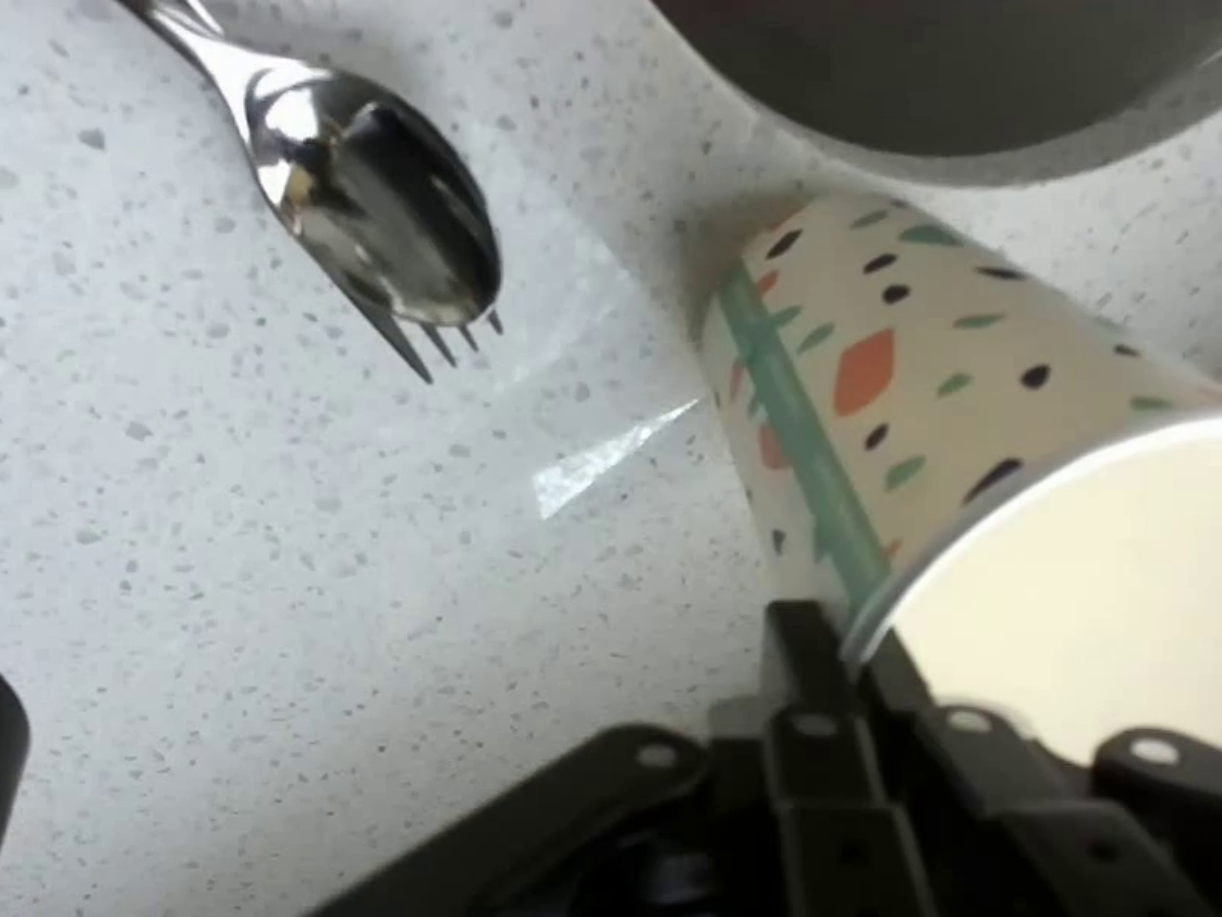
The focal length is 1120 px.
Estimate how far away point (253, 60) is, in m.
0.182
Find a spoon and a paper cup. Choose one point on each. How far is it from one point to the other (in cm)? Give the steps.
Spoon: at (395, 201), depth ≈ 18.6 cm
Paper cup: at (931, 352), depth ≈ 16.4 cm
Difference across the image ≈ 8.7 cm
Depth difference = 18.6 − 16.4 = 2.2 cm
Distance = √(difference across the image² + depth difference²) = √(8.7² + 2.2²) = 9.0 cm
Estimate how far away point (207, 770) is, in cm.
30.1
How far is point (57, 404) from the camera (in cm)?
22.2
